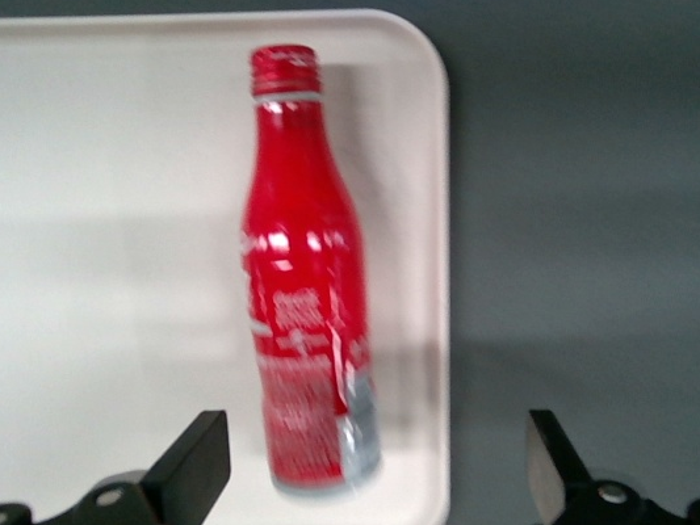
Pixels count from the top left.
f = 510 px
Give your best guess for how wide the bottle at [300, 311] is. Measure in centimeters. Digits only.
4.6
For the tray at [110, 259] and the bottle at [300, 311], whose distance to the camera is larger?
tray
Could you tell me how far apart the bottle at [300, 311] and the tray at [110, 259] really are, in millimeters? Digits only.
119
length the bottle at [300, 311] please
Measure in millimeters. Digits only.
181
